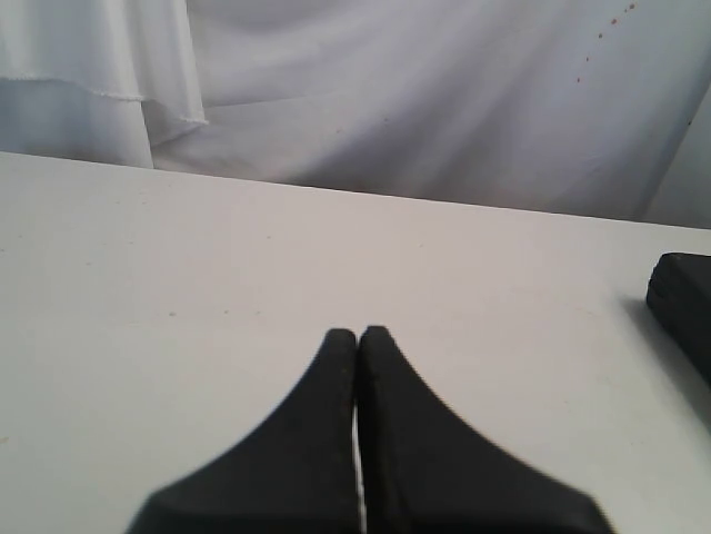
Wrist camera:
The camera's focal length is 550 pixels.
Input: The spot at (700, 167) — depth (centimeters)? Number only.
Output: 79.5
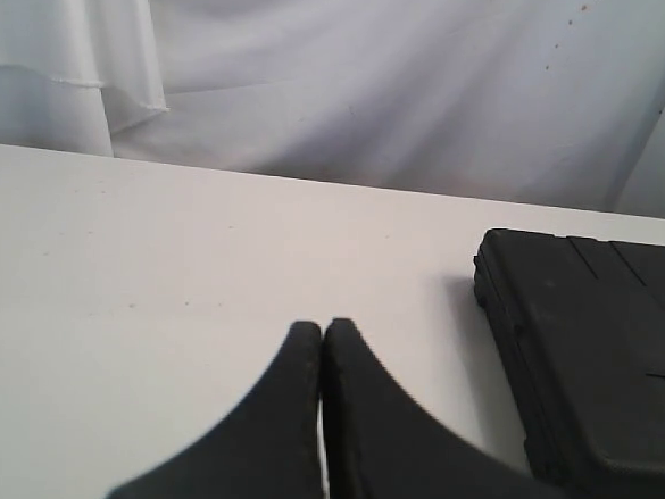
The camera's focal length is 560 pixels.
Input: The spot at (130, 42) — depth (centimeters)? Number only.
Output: 72.0
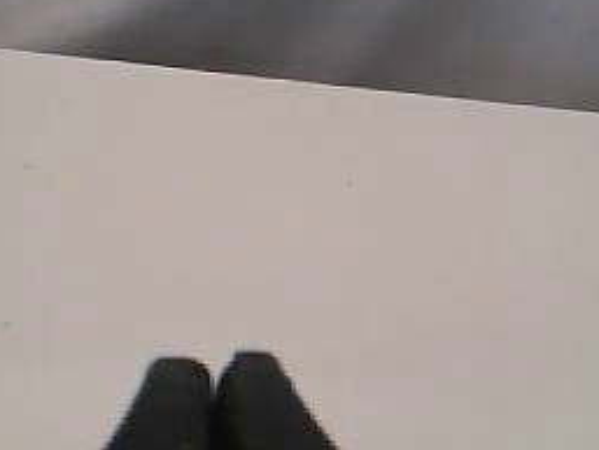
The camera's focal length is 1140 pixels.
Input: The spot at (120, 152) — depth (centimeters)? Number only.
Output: 57.7
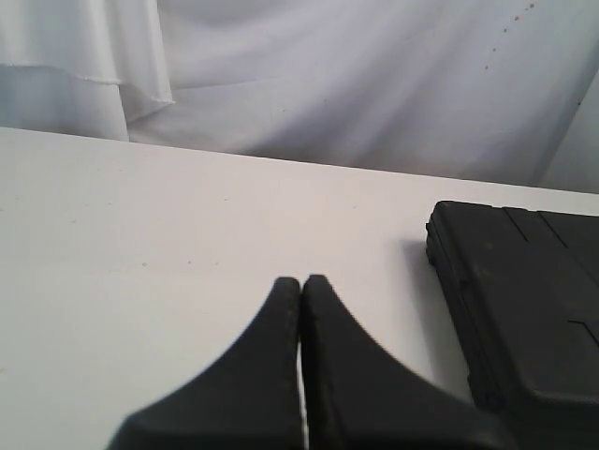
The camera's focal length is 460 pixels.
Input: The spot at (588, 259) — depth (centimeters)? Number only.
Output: 42.1
